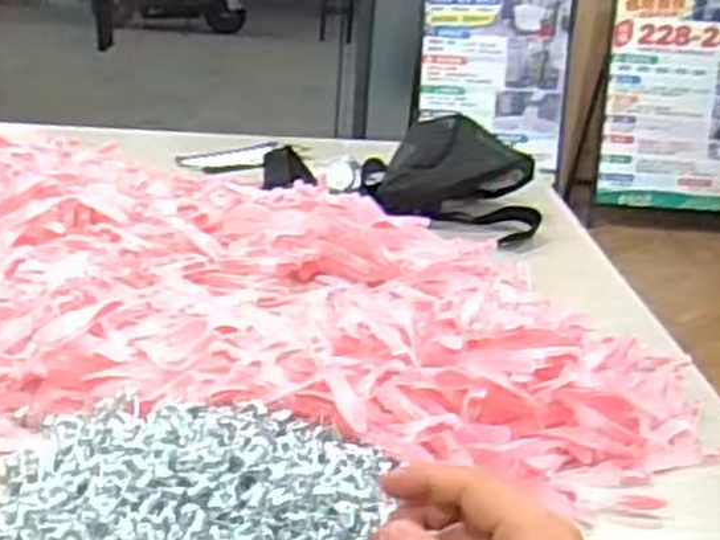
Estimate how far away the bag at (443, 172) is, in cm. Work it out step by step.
Edge pixels: (370, 170), (542, 218)
Real span ≈ 21.9 cm
Span in the image = √((542 − 370)² + (218 − 170)²) = 179 px
Focal length ≈ 940 px
Distance = focal length × real span / span in the image = 940 × 21.9 / 179 = 115.0 cm
